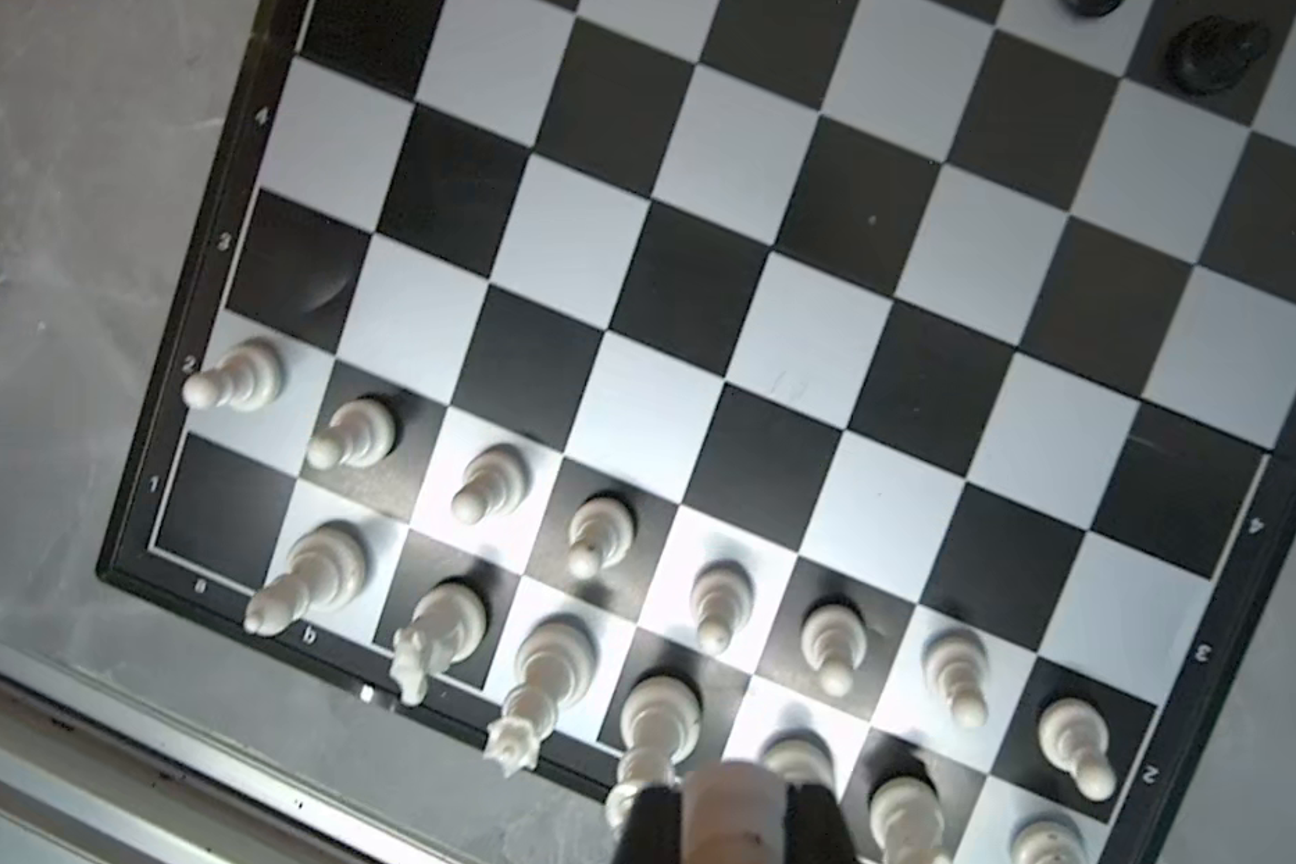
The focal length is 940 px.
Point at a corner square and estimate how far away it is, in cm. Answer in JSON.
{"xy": [224, 504], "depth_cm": 24.5}
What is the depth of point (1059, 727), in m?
0.23
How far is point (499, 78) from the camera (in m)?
0.23
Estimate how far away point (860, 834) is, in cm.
23.8
